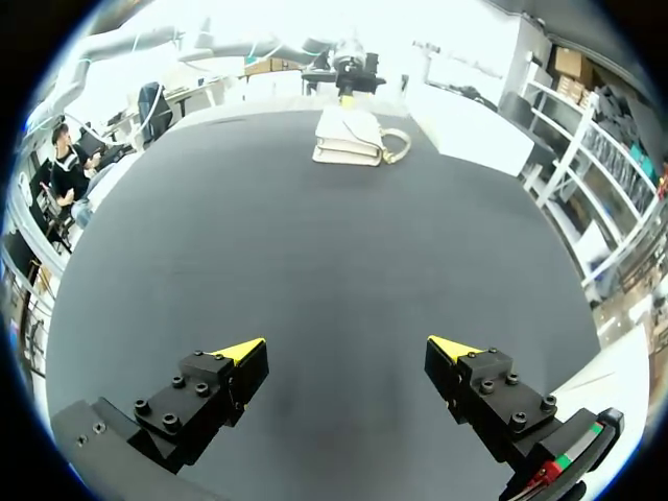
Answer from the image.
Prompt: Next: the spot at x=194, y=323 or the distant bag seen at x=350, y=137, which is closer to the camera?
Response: The spot at x=194, y=323 is nearer the lens.

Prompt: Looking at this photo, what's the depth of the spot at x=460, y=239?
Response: Estimated at 0.324 meters.

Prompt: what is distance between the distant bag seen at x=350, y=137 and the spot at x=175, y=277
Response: Estimated: 0.378 meters.

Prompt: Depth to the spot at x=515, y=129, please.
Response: That's 0.437 meters.

